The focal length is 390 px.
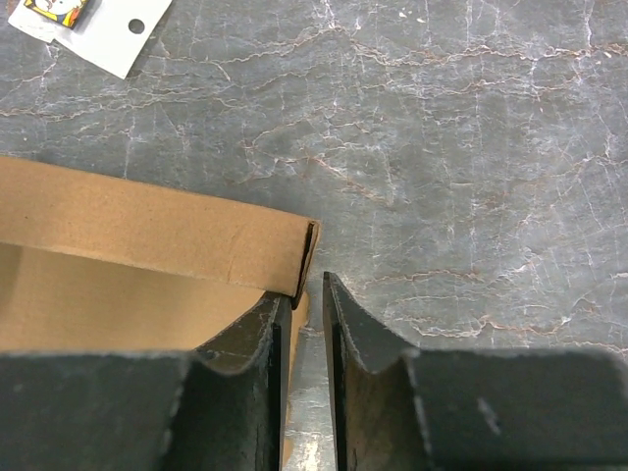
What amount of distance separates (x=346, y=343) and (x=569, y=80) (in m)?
0.218

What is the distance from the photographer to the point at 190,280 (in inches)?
7.57

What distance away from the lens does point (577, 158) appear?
212 mm

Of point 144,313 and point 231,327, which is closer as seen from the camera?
point 231,327

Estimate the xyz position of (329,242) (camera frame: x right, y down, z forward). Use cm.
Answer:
(0.9, 0.4, 20.1)

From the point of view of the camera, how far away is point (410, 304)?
204 millimetres

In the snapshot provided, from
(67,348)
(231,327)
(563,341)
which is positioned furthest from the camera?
(563,341)

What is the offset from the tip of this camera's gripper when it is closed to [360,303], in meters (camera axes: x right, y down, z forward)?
(0.028, 0.017, 0.053)

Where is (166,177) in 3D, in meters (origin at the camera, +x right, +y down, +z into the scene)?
(-0.075, -0.030, 0.196)

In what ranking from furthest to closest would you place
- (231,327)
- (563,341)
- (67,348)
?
(563,341)
(67,348)
(231,327)

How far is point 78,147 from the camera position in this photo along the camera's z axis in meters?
0.193

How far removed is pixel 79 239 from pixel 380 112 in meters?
0.154

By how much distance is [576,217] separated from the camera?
0.693 feet

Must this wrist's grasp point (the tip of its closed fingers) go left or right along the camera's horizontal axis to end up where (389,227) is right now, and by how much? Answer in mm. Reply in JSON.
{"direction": "right", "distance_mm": 43}

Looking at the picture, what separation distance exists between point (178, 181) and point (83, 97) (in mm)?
64

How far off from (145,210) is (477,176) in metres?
0.168

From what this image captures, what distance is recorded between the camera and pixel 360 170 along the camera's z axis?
20.3 cm

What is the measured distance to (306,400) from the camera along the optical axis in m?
0.199

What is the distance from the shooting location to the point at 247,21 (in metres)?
0.200

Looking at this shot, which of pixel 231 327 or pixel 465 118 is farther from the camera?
pixel 465 118

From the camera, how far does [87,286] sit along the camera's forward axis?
18.9 centimetres

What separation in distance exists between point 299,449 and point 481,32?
24.5cm

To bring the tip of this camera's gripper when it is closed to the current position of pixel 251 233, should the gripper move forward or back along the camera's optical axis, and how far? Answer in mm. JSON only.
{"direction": "back", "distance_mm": 20}

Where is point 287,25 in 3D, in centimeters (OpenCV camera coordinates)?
(-1.3, -11.2, 20.2)

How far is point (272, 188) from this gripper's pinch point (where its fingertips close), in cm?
6.9

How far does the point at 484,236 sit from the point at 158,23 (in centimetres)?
20.6
